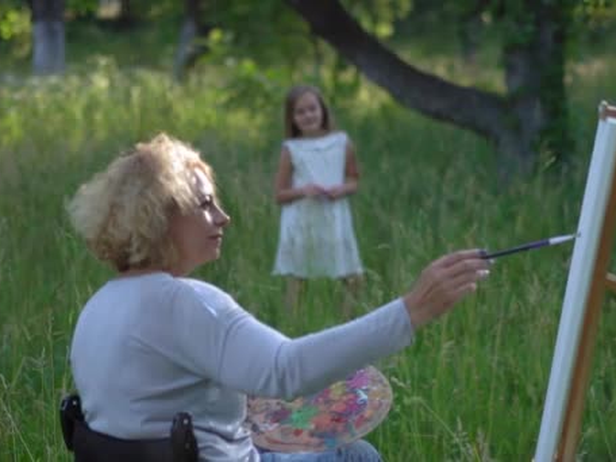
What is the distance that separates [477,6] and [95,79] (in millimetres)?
4598

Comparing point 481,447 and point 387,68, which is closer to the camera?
point 481,447

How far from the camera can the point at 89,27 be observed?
134 ft

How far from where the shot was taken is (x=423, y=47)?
33.1 m

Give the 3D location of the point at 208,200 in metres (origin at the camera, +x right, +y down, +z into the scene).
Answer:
(-0.19, -0.06, 2.38)

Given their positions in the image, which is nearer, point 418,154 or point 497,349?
point 497,349

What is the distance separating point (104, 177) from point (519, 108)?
18.8 ft

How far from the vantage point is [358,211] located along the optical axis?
21.3ft

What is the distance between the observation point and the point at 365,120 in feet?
37.6

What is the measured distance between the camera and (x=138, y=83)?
1110 cm

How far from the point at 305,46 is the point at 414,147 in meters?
6.65

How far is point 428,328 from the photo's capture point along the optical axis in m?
4.28

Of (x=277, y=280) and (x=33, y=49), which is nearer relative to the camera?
(x=277, y=280)

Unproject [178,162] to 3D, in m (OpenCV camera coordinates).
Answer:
(-0.25, -0.13, 2.34)

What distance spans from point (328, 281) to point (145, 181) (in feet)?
9.60

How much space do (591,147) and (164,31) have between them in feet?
57.8

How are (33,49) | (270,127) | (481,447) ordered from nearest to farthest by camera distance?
(481,447)
(270,127)
(33,49)

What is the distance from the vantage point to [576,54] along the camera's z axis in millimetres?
8206

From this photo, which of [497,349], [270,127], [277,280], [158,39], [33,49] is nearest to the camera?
[497,349]

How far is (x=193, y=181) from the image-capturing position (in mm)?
2367

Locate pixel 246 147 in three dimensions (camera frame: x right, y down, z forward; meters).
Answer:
(-0.48, -0.65, 9.52)

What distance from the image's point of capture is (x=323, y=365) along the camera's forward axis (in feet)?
6.87

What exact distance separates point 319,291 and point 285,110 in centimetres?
123
